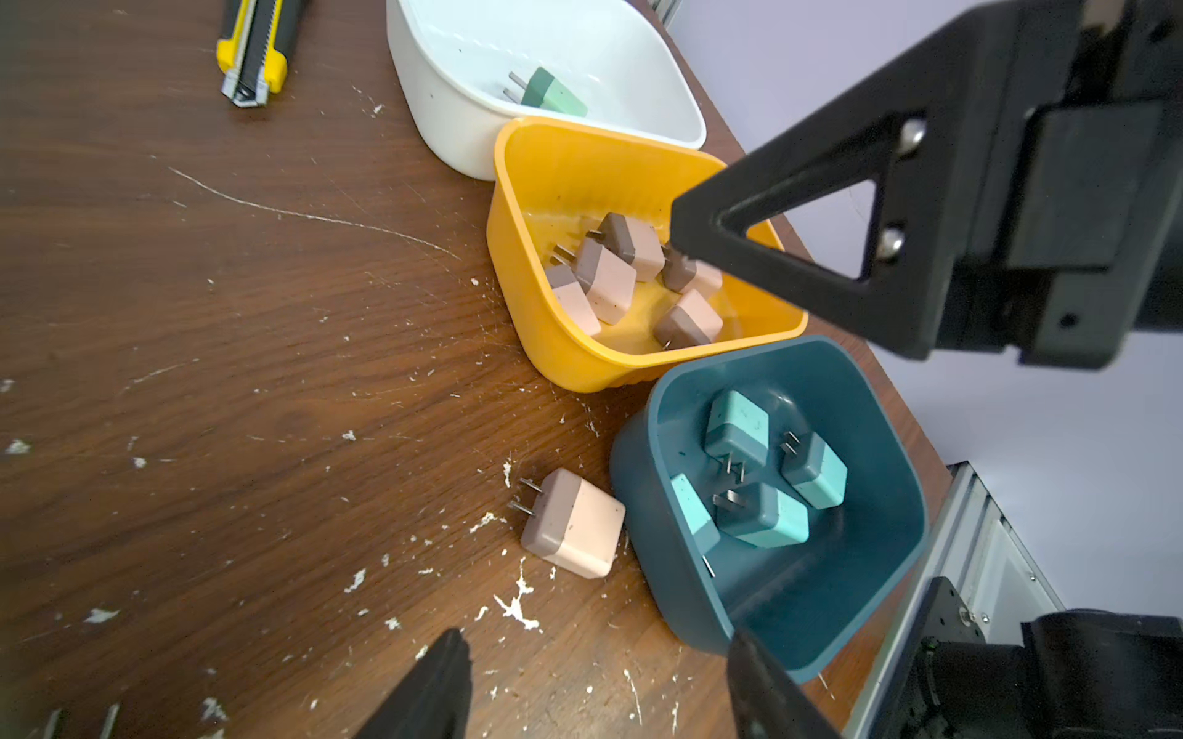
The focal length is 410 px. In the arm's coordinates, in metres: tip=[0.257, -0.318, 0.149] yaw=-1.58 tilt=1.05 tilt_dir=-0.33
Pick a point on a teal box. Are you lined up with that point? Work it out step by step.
Teal box: pixel (654, 512)
Spot straight below the gripper: (460, 640)
Error right in the picture ≈ 0.079 m
Error up in the picture ≈ 0.054 m
Picture right, in the arm's axes = (cos(yaw), sin(yaw)) = (cos(-1.58), sin(-1.58)) = (-0.009, -1.000)
Picture up, in the arm's axes = (-sin(yaw), cos(yaw)) = (1.000, -0.009)
Move = error right × picture right + error up × picture up = 0.079 × (-0.009, -1.000) + 0.054 × (1.000, -0.009) = (0.053, -0.079) m
Target = tip + move = (0.257, -0.318) + (0.053, -0.079) = (0.310, -0.397) m
Distance to move = √(0.053² + (-0.079)²) = 0.095 m
Lined up (within 0.02 m)? 0.095 ≥ 0.02, so no
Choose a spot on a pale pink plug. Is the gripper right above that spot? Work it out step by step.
Pale pink plug: pixel (573, 523)
Spot straight below the gripper: (460, 640)
Error right in the picture ≈ 0.045 m
Error up in the picture ≈ 0.049 m
Picture right, in the arm's axes = (cos(yaw), sin(yaw)) = (cos(-1.58), sin(-1.58)) = (-0.009, -1.000)
Picture up, in the arm's axes = (-sin(yaw), cos(yaw)) = (1.000, -0.009)
Move = error right × picture right + error up × picture up = 0.045 × (-0.009, -1.000) + 0.049 × (1.000, -0.009) = (0.049, -0.045) m
Target = tip + move = (0.257, -0.318) + (0.049, -0.045) = (0.306, -0.363) m
Distance to move = √(0.049² + (-0.045)²) = 0.067 m
Lined up (within 0.02 m)? 0.067 ≥ 0.02, so no
